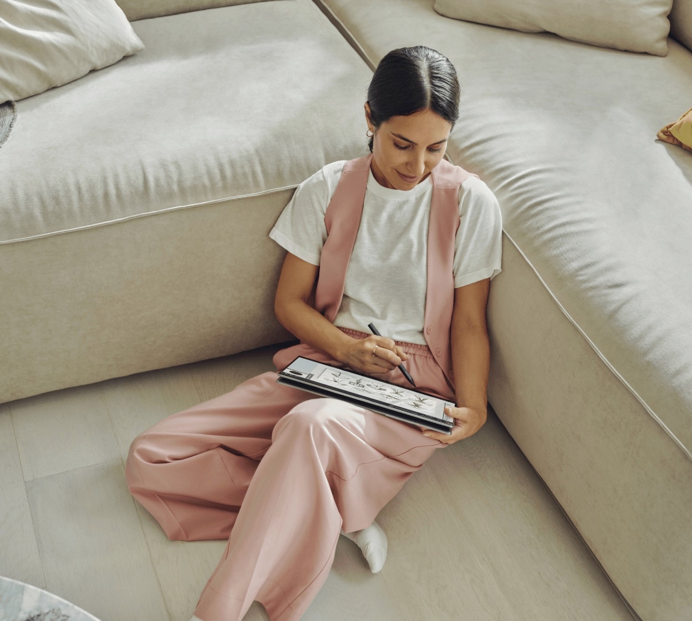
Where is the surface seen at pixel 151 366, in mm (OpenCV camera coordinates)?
(-421, 120, 1443)

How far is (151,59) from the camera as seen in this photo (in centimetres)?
150

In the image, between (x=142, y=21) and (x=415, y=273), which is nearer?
(x=415, y=273)

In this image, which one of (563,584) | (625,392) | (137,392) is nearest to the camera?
(625,392)

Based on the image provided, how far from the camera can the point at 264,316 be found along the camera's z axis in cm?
145

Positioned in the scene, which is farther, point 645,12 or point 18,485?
point 645,12

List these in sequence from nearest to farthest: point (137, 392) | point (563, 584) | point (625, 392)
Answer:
point (625, 392)
point (563, 584)
point (137, 392)

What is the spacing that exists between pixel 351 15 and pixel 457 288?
91cm

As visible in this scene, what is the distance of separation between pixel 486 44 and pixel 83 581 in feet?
4.66

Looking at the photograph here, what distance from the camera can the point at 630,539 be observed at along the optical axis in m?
1.02

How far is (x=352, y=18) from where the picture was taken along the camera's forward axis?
1.73 meters

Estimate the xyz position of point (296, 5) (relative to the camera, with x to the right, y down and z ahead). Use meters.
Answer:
(-0.13, -0.79, 1.73)

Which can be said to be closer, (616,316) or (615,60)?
(616,316)

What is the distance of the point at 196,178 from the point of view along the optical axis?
1.24m

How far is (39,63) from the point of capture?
135 centimetres

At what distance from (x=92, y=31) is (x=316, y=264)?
71 cm

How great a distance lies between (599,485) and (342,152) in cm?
76

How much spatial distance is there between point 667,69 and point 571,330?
2.96ft

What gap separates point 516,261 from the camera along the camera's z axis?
1154 mm

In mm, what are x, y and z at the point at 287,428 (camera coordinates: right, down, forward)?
(-92, 186, 1054)

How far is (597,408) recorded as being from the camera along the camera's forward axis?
103 centimetres

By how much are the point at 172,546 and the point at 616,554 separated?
75cm

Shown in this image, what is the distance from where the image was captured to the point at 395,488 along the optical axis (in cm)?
120
